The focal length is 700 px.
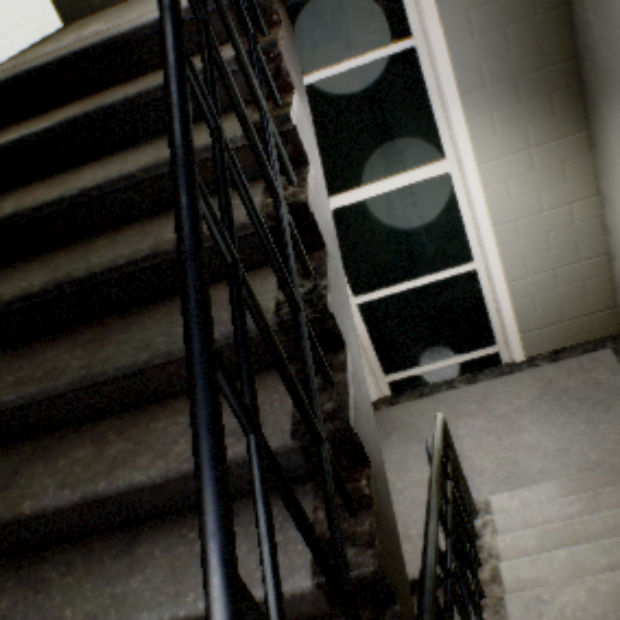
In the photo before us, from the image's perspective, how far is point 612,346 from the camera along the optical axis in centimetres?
543

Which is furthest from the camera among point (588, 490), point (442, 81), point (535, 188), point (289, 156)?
point (535, 188)

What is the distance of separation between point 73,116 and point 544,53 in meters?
3.14

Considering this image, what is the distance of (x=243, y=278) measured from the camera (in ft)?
4.47

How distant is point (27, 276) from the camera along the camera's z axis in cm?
240

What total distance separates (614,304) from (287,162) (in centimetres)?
407

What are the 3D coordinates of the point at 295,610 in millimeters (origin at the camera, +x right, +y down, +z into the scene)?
(-30, 731, 1700)

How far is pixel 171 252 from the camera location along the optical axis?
217 cm

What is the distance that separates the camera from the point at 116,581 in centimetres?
182

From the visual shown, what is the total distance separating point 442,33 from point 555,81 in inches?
32.5

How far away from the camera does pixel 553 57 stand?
4.43m

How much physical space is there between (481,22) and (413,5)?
0.45 meters

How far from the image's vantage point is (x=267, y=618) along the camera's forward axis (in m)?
0.98

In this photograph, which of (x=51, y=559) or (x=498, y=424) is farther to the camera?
(x=498, y=424)

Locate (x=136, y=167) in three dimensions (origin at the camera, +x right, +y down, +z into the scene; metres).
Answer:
(-0.58, -0.48, 2.38)

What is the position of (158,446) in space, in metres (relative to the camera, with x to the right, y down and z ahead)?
(-0.41, 0.38, 1.94)

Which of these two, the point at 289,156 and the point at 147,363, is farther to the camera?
the point at 289,156

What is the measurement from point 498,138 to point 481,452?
2226 mm

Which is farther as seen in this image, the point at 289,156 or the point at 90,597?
the point at 289,156

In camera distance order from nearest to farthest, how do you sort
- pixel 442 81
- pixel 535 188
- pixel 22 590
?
pixel 22 590 → pixel 442 81 → pixel 535 188

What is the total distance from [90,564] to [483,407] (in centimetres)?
400

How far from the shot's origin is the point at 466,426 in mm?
5293

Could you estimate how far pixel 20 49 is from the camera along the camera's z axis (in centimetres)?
383
